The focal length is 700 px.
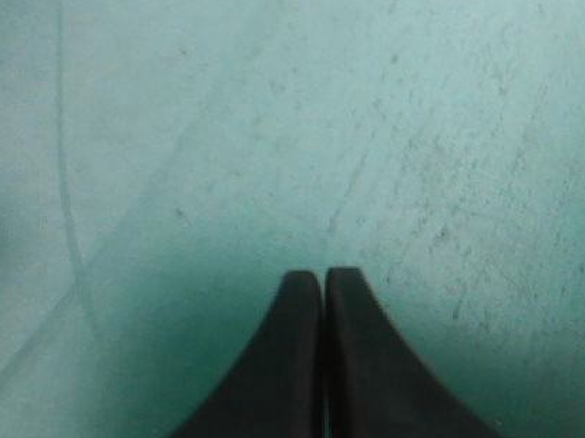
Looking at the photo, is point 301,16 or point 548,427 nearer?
point 301,16

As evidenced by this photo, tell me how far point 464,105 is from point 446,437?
0.27 meters

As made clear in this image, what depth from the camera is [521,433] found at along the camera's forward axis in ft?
1.14

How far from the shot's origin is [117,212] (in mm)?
218

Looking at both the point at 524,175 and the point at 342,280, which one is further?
the point at 524,175

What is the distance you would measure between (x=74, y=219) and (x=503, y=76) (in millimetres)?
222

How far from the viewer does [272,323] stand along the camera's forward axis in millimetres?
99

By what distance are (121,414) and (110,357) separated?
0.70 inches

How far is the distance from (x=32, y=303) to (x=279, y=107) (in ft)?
0.35

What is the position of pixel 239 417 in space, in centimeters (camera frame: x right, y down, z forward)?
(-0.6, 2.1, 7.8)

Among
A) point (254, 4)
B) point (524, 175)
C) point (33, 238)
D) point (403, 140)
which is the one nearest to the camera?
point (33, 238)

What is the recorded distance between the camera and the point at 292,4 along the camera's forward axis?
0.26 m

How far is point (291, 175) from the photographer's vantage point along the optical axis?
25.9 cm

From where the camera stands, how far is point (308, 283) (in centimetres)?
11.2

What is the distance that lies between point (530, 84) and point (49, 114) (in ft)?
0.81

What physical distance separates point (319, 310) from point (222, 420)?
0.094 feet

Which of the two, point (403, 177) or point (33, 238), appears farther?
point (403, 177)

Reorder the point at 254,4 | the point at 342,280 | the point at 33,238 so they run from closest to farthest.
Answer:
the point at 342,280 < the point at 33,238 < the point at 254,4

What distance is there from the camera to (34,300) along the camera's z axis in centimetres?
20.4

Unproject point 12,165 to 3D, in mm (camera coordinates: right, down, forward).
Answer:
(-77, -15, 198)

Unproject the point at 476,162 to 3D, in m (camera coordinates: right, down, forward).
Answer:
(0.086, -0.026, 0.327)

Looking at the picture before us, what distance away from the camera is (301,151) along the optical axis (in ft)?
0.86

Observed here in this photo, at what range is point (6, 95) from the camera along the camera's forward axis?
196 mm
